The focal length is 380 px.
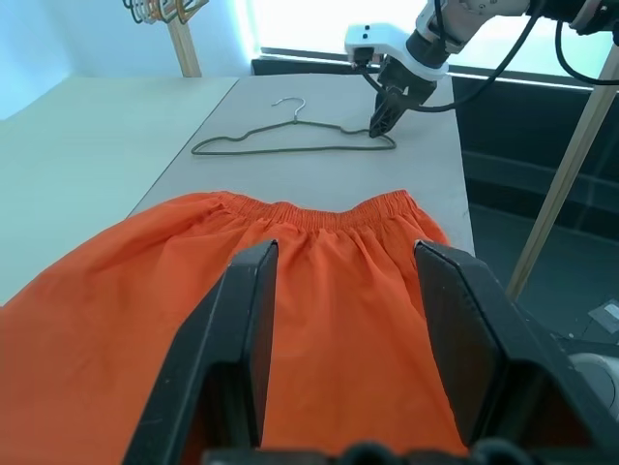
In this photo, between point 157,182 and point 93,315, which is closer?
point 93,315

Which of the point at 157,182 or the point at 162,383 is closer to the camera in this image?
the point at 162,383

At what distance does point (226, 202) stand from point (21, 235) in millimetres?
258

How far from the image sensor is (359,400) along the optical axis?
0.25m

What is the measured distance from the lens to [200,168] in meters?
0.51

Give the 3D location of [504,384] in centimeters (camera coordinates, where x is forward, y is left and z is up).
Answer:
(6.5, -3.4, -2.7)

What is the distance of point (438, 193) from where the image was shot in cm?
42.8

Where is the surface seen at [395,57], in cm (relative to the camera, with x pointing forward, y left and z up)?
(42.4, -9.8, 19.5)

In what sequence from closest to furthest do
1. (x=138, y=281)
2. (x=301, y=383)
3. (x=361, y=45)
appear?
(x=301, y=383) → (x=138, y=281) → (x=361, y=45)

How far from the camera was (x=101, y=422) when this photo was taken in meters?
0.25

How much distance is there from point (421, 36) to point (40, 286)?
438 mm

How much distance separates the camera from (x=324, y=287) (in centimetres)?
30.8

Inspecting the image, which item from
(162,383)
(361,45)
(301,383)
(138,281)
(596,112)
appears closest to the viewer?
(162,383)

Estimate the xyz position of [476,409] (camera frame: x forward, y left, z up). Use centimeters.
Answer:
(6.9, -3.1, -3.3)

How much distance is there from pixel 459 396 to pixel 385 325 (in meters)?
0.21

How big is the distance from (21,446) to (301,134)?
0.45 metres

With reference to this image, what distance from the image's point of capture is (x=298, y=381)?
0.861ft

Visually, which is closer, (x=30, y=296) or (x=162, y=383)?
(x=162, y=383)

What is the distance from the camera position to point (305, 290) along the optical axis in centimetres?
31.3

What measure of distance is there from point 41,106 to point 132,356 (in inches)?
26.80

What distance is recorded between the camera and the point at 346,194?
44.3cm

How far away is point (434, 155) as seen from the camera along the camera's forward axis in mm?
481

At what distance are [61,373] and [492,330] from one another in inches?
12.17
